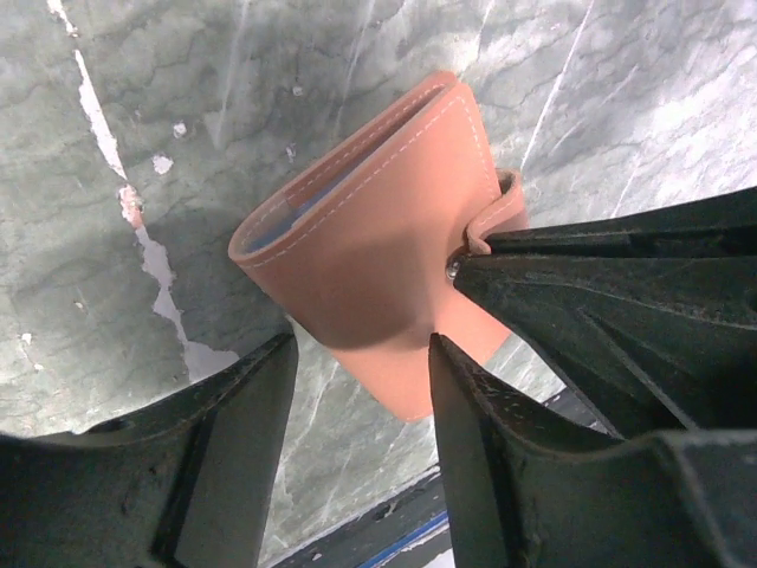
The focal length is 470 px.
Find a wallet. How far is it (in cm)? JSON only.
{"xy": [353, 245], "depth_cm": 12.0}
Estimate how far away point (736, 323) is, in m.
0.08
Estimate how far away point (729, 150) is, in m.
0.24
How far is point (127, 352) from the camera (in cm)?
12.3
